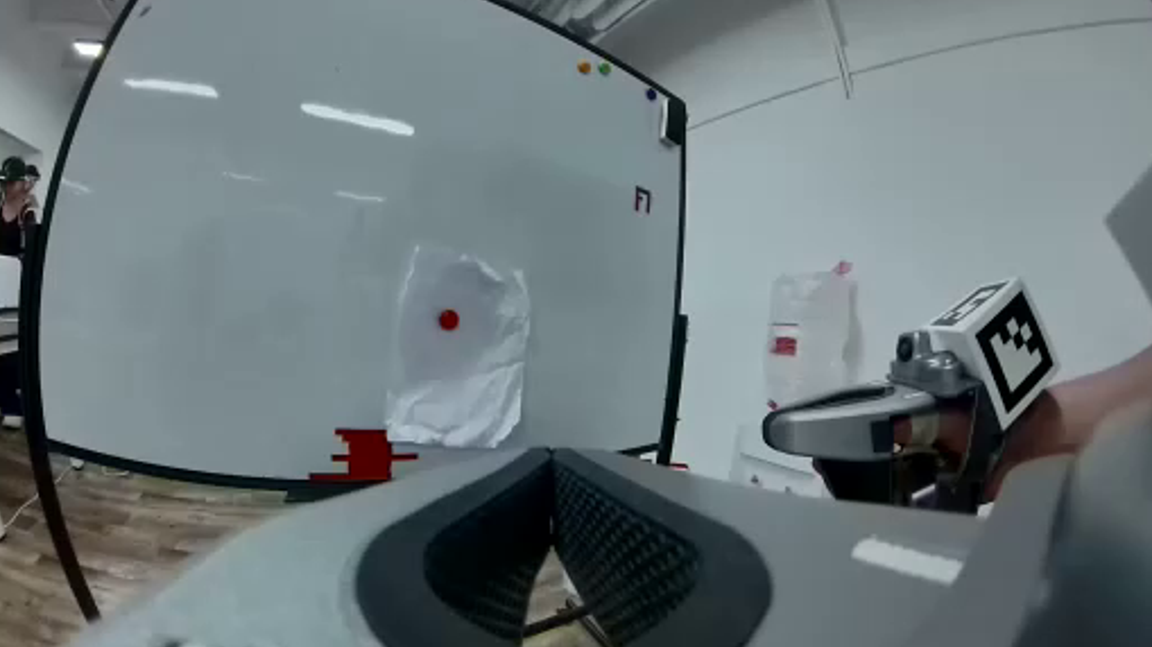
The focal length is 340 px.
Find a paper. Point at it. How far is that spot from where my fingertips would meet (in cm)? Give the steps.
Where the fingertips would meet: pixel (574, 443), depth ≈ 11.0 cm
Paper: pixel (460, 344), depth ≈ 52.8 cm
Forward = object depth − fingertip depth = 52.8 − 11.0 = 41.8 cm
Right of the fingertips ≈ -15.1 cm
Down from the fingertips ≈ 4.0 cm
Straight-line distance = √(forward² + right² + down²) = √(41.8² + (-15.1)² + 4.0²) = 44.6 cm
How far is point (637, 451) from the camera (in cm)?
73.4
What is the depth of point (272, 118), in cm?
38.6
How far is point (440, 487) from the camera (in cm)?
7.3
